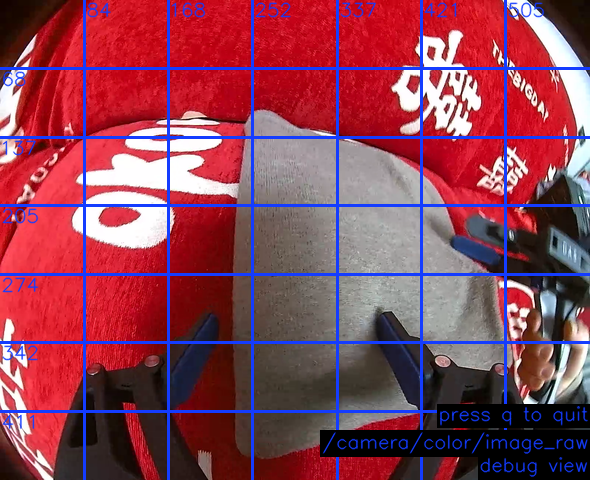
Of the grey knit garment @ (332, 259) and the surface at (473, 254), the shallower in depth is the grey knit garment @ (332, 259).
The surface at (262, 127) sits 21 cm from the camera.
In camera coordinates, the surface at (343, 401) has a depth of 10 cm.
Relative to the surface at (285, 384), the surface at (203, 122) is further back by 16 cm.
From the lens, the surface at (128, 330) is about 11 cm away.
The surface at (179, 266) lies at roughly 14 cm from the camera.
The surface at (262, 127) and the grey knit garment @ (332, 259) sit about 17 cm from each other.
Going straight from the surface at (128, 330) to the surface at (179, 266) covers 6 cm.
